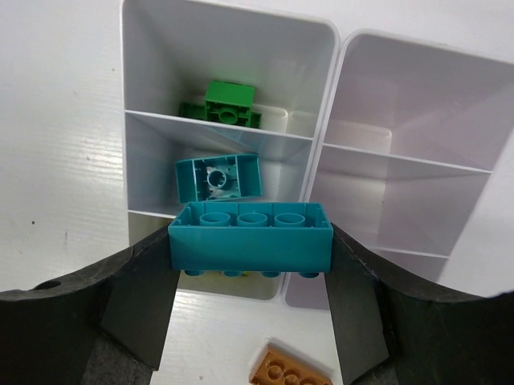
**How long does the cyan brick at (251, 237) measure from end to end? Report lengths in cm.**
6.4 cm.

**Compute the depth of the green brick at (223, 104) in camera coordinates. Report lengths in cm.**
21.5 cm.

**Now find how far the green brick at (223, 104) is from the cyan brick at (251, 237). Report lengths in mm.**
125 mm.

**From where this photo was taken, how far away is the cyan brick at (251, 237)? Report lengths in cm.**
12.0 cm.

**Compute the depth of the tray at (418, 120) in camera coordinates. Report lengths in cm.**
23.0 cm.

